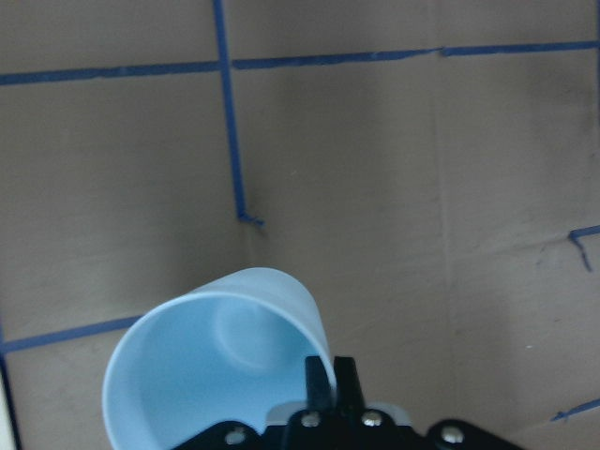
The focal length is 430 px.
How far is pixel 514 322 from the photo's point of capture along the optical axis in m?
0.555

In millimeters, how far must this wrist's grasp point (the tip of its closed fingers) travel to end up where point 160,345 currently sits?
80

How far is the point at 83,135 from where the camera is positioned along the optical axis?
0.416m

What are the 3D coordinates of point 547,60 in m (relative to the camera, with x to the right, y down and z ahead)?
(0.311, -0.211, 0.549)

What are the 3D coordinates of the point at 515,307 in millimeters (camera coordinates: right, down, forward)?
(272, 102, 555)

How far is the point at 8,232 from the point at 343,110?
0.355 meters

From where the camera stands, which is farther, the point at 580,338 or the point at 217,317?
the point at 580,338

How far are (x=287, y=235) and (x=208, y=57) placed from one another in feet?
0.658

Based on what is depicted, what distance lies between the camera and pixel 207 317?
0.692 ft

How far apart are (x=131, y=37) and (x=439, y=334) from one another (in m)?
0.469

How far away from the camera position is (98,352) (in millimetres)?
428

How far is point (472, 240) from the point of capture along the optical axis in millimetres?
534

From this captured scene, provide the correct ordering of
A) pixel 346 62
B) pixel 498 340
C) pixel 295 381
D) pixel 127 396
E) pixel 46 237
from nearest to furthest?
1. pixel 127 396
2. pixel 295 381
3. pixel 46 237
4. pixel 346 62
5. pixel 498 340

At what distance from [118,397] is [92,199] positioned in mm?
302

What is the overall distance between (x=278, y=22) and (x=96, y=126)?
21.5 centimetres

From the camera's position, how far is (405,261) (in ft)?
1.676

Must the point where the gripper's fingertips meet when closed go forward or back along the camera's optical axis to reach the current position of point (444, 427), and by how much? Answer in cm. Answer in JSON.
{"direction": "back", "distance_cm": 5.3}

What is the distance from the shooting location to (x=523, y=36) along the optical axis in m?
0.538

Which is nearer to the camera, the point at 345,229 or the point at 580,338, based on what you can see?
the point at 345,229

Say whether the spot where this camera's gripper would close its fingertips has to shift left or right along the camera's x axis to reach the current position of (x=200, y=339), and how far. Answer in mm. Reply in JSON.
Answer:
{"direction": "left", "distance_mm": 61}

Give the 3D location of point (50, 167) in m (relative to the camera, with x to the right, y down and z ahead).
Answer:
(-0.238, -0.056, 0.410)

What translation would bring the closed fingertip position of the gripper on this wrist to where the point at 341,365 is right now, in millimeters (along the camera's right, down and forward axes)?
(1, -10, -11)

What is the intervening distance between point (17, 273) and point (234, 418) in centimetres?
32.3

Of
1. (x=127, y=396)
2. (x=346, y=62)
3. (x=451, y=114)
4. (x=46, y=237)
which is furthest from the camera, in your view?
(x=451, y=114)

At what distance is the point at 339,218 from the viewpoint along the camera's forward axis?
0.487 m

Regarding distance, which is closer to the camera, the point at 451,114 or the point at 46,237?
the point at 46,237

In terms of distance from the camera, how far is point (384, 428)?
11.0 cm
